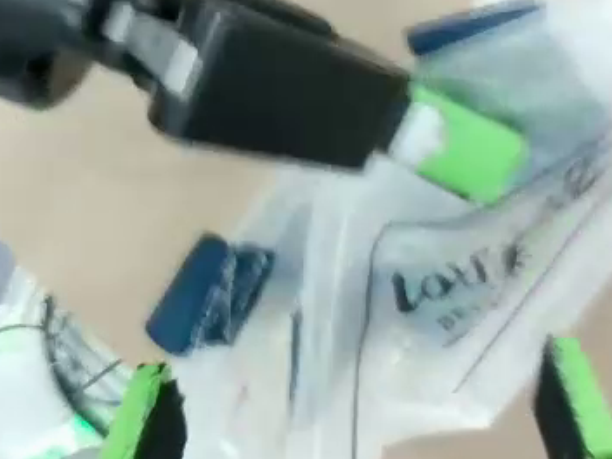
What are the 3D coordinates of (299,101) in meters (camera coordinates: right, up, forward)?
(-0.001, 0.027, 0.132)

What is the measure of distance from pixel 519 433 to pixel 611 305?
0.105 metres

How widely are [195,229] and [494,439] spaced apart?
0.279m

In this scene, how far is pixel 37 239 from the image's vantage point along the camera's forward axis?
57.2 centimetres

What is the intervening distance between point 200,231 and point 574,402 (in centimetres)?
41.5

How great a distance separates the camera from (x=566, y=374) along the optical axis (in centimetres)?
11.4

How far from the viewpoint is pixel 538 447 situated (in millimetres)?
387

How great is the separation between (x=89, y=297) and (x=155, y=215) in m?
0.104

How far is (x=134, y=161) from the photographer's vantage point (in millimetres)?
528

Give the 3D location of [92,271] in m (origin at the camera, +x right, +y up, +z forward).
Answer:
(-0.191, -0.037, 0.542)

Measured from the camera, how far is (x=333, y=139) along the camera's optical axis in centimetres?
14.1

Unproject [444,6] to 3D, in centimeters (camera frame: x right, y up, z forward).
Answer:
(10.0, 16.1, 42.7)

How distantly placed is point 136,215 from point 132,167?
1.67 inches

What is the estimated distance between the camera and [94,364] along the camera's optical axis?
1.842ft

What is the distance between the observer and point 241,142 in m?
0.129

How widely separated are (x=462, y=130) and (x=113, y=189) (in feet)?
1.405

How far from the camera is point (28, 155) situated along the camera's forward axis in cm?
58.2

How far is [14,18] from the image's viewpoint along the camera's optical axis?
131 mm
